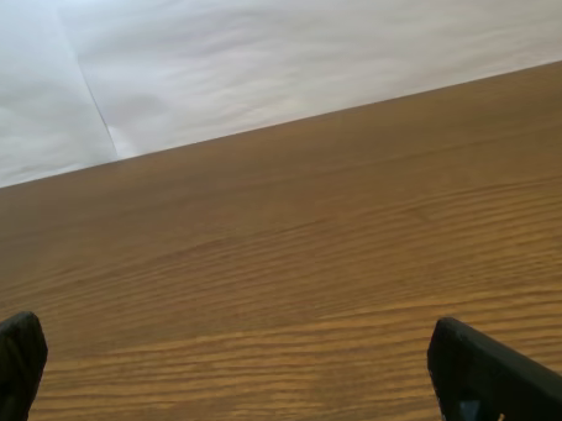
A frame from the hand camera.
> Farther one, pixel [197, 78] or pixel [555, 230]?
pixel [197, 78]
> How much distance separates the camera from pixel [163, 73]? Report lengths in mm. No need to be exact.
571 mm
> How far back from pixel [393, 178] is pixel [395, 109] along the optical axis? Report lengths in mm. No need to be exact.
144 mm
> How far away from the viewer does pixel [461, 51] sit? Report lengths in mm. No need to be exact.
607 mm
> At what distance from the camera does pixel [510, 11] appear? Report lengths in mm. No need to be exact.
585 mm
